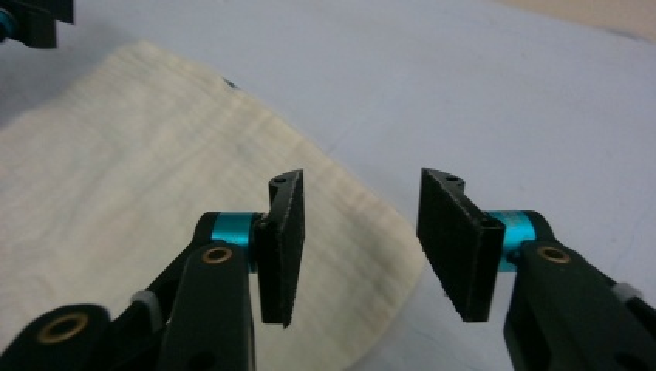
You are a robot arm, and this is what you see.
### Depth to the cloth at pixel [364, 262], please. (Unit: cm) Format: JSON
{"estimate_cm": 15.1}

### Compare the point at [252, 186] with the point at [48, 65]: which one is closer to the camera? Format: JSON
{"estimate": "point at [252, 186]"}

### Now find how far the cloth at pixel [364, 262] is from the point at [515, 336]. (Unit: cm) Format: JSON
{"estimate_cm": 8.5}

